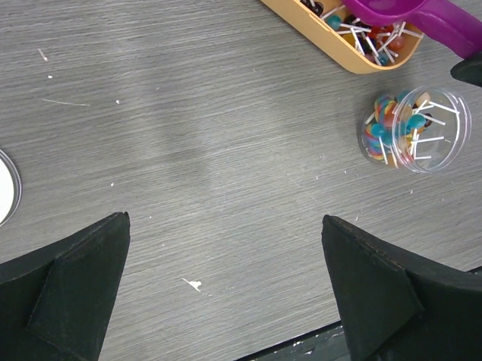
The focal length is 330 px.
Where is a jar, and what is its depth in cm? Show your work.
Location: (414, 130)
Edge pixels: (412, 170), (417, 88)
Size in the image = √((417 − 412)² + (170 − 88)²) = 82 px
Physical size ≈ 8.3 cm
Distance = focal length × physical size ÷ size in the image = 330 × 8.3 ÷ 82 = 33.4 cm
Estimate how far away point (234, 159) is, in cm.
32.2
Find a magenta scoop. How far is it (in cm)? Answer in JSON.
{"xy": [430, 12], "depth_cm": 26.6}
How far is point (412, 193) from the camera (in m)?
0.385
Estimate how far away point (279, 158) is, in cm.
33.4
